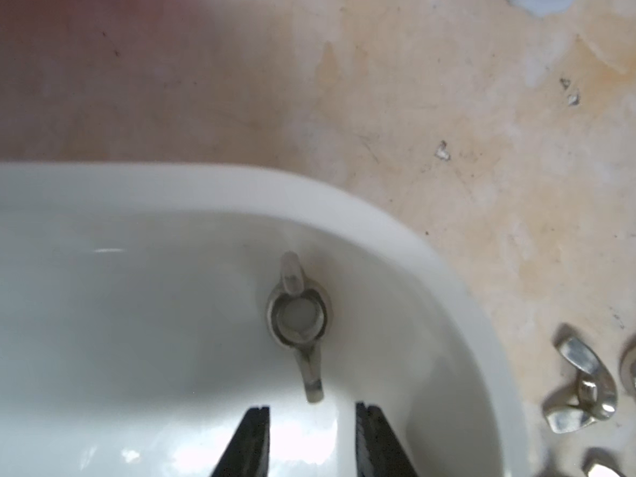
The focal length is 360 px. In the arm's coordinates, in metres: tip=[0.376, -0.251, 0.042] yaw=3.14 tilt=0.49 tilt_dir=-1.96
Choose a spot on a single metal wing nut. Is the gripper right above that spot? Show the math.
Single metal wing nut: pixel (299, 321)
Spot straight below the gripper: (310, 387)
Gap right in the picture ≈ -0.004 m
Gap up in the picture ≈ 0.021 m
Picture right, in the arm's axes = (cos(yaw), sin(yaw)) = (cos(3.14), sin(3.14)) = (-1.000, 0.002)
Picture up, in the arm's axes = (-sin(yaw), cos(yaw)) = (-0.002, -1.000)
Move = gap right × picture right + gap up × picture up = -0.004 × (-1.000, 0.002) + 0.021 × (-0.002, -1.000) = (0.004, -0.021) m
New position = tip + move = (0.376, -0.251) + (0.004, -0.021) = (0.380, -0.272) m
Distance to move = √(0.004² + (-0.021)²) = 0.021 m
Lined up (within 0.02 m)? 0.021 ≥ 0.02, so no
